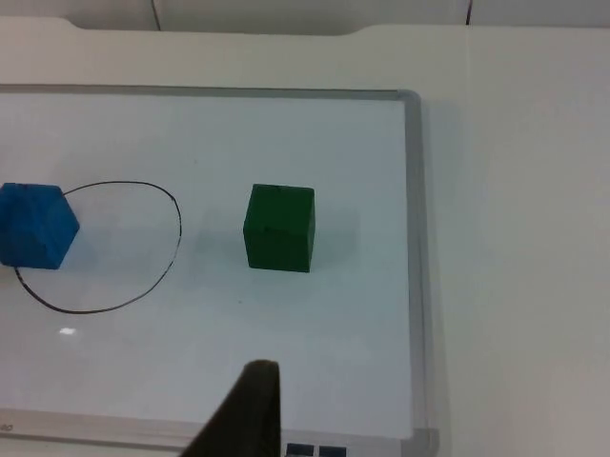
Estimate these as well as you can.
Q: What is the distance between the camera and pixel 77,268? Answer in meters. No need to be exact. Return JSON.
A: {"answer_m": 0.48}
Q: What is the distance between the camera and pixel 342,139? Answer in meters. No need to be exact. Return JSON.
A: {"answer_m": 0.57}
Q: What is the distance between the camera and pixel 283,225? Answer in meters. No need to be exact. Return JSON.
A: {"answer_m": 0.43}
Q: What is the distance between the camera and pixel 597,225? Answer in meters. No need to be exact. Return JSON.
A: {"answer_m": 0.49}
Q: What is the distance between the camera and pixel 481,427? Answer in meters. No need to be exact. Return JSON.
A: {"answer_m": 0.38}
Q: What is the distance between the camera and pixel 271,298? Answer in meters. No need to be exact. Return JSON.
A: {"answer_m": 0.45}
